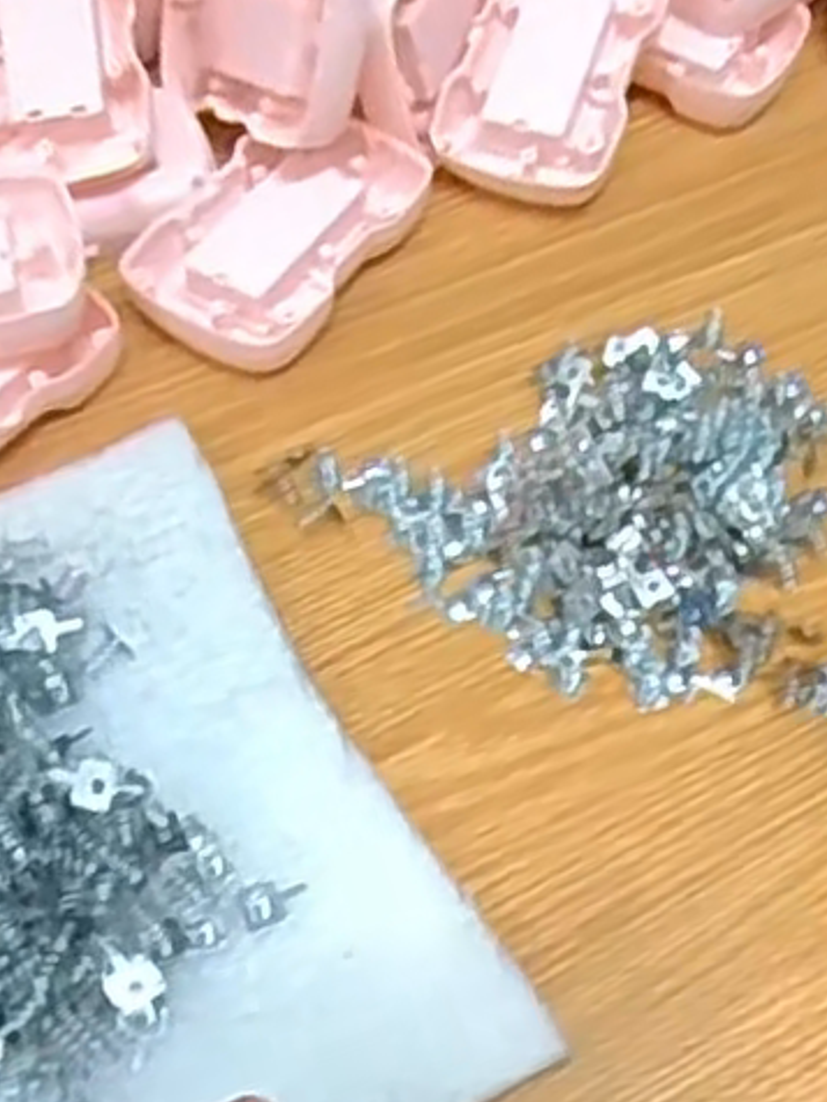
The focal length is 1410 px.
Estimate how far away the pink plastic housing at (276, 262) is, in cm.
39.9
